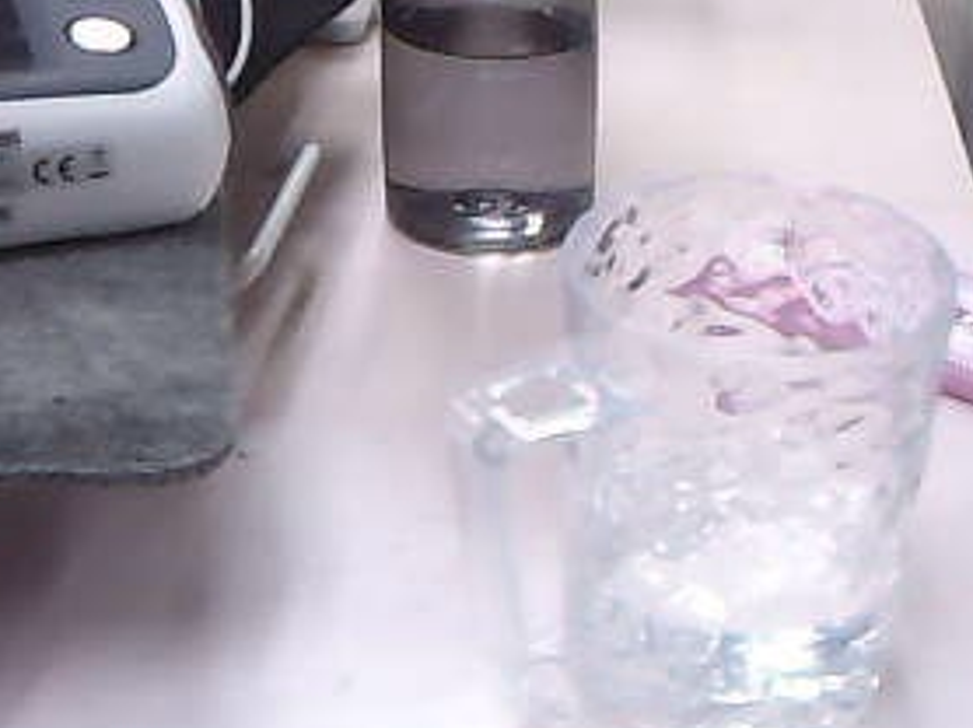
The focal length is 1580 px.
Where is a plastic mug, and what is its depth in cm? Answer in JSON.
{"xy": [740, 386], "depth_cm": 28.5}
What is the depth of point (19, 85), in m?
0.343
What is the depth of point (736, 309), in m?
0.323
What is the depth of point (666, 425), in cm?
29.3
